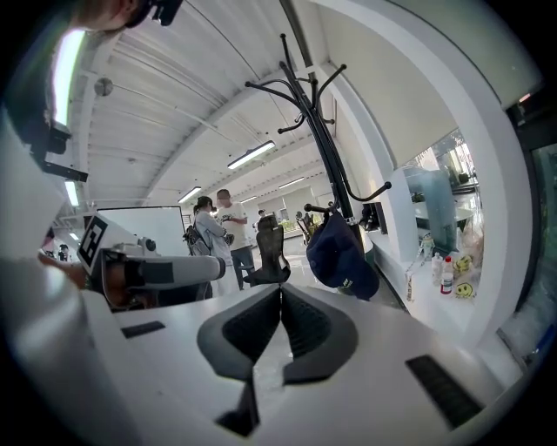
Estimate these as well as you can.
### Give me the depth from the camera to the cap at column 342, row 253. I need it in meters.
The camera depth at the cap at column 342, row 253 is 0.31 m.

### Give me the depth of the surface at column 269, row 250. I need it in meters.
The camera depth at the surface at column 269, row 250 is 1.51 m.

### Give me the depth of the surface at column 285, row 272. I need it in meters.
The camera depth at the surface at column 285, row 272 is 1.59 m.

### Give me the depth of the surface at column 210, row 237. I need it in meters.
The camera depth at the surface at column 210, row 237 is 1.14 m.

